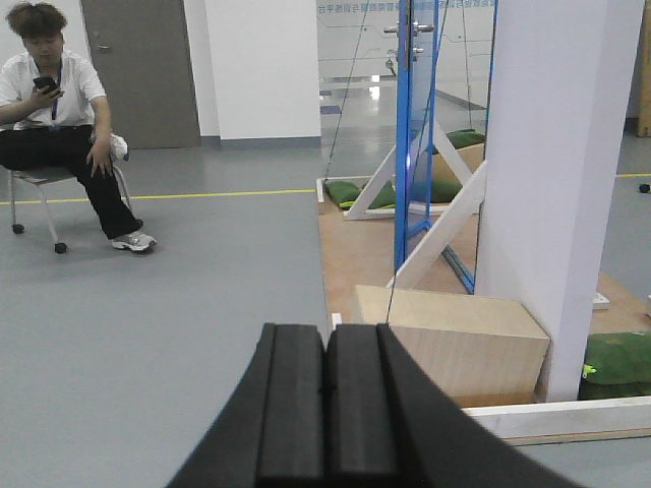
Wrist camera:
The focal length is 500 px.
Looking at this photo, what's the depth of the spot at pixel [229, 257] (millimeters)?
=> Approx. 2558 millimeters.
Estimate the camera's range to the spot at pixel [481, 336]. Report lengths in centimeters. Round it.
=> Approx. 130 centimeters.
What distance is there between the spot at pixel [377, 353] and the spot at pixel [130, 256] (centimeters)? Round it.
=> Approx. 271 centimeters.
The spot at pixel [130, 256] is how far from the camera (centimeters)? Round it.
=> Approx. 262 centimeters.
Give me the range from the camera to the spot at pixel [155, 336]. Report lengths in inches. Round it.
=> Approx. 75 inches.
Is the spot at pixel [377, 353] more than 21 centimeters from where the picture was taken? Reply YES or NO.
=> NO.
